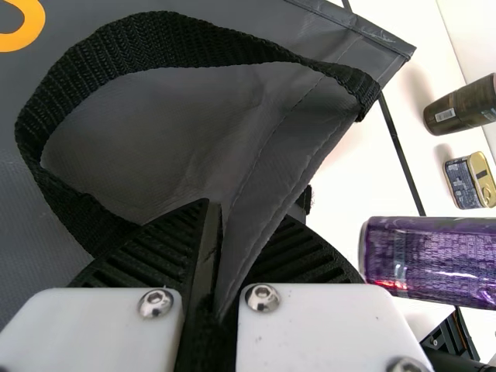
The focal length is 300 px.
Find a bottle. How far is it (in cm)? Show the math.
Position in the image: (469, 108)
Endpoints: (456, 90), (473, 127)
Size in pixels = √((473 - 456)² + (127 - 90)²) = 41 px
Actual size ≈ 6.9 cm
Distance from the camera = focal length · actual size / size in pixels = 300 · 6.9 / 41 = 50.5 cm
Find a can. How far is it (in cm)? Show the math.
Position in the image: (469, 176)
Endpoints: (462, 157), (479, 207)
Size in pixels = √((479 - 462)² + (207 - 157)²) = 53 px
Actual size ≈ 9.1 cm
Distance from the camera = focal length · actual size / size in pixels = 300 · 9.1 / 53 = 51.5 cm
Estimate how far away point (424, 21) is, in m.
0.620
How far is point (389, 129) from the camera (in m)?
0.499
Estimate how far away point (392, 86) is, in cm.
52.6
